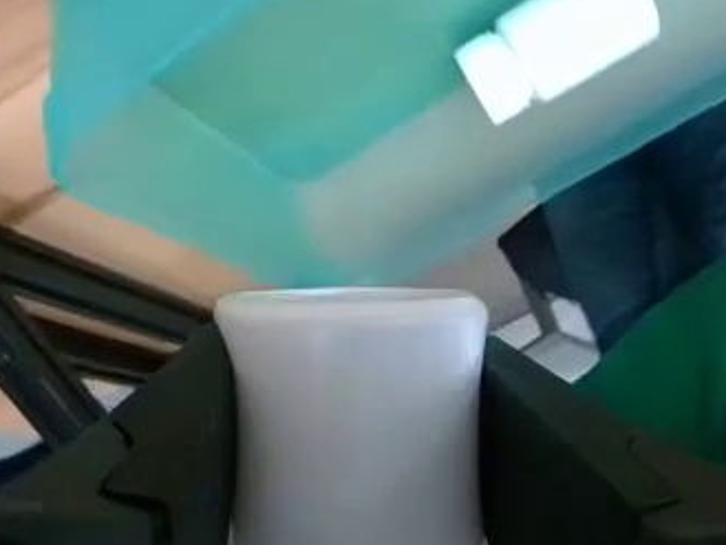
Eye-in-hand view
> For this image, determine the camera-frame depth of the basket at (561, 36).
28.0 cm
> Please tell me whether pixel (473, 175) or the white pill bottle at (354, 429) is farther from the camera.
Pixel (473, 175)
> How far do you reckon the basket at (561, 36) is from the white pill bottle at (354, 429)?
23.2 cm
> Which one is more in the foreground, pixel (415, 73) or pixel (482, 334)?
Pixel (482, 334)
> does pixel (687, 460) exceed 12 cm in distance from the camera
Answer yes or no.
No
